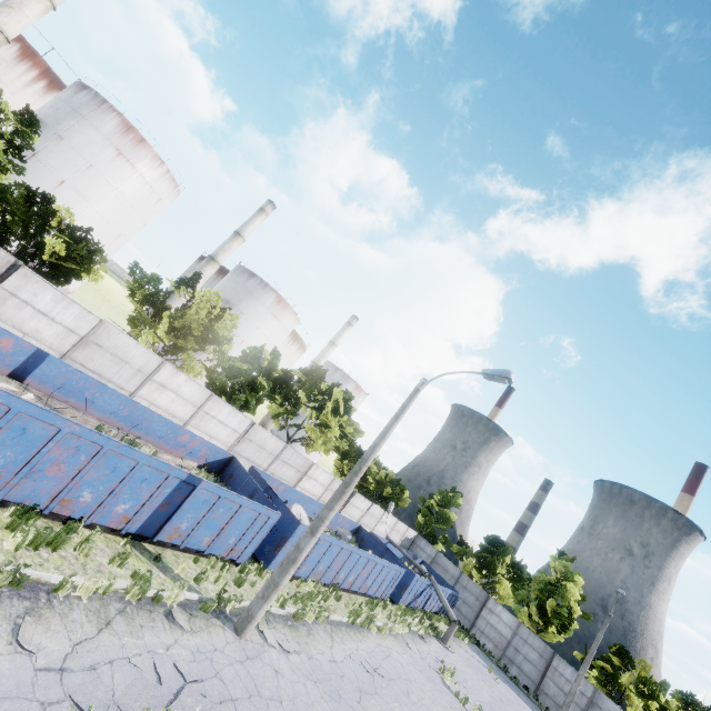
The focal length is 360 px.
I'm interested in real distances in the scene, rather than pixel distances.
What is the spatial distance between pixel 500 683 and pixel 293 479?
20331 mm

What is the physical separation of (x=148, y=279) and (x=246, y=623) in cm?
1580

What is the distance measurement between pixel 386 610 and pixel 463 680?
5321mm

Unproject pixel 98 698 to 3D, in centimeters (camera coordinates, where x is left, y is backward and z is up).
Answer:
(418, -577, -557)

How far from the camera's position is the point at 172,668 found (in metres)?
7.26

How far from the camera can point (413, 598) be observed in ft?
79.6

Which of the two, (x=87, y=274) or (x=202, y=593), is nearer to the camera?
(x=202, y=593)

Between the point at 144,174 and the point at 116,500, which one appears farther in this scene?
the point at 144,174

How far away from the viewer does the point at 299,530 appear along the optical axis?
14305 mm

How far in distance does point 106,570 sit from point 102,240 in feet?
131

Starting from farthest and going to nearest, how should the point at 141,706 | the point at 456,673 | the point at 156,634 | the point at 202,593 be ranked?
the point at 456,673 → the point at 202,593 → the point at 156,634 → the point at 141,706

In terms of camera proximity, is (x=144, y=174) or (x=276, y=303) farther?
(x=276, y=303)

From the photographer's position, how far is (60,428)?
7879 mm

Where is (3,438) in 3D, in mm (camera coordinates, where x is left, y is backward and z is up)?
(7248, -7328, -1706)

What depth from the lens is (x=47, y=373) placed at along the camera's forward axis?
429 inches

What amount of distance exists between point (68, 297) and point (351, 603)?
18163mm

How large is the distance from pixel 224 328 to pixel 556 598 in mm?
37566

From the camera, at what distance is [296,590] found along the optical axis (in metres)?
14.6

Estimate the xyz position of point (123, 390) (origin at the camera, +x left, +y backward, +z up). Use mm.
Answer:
(9753, -14969, -1473)

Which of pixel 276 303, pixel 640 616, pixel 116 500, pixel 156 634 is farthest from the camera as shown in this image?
pixel 640 616

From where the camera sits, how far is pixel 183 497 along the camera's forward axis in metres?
10.5

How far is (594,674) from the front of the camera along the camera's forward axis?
29.6 m

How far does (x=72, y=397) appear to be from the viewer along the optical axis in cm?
1152
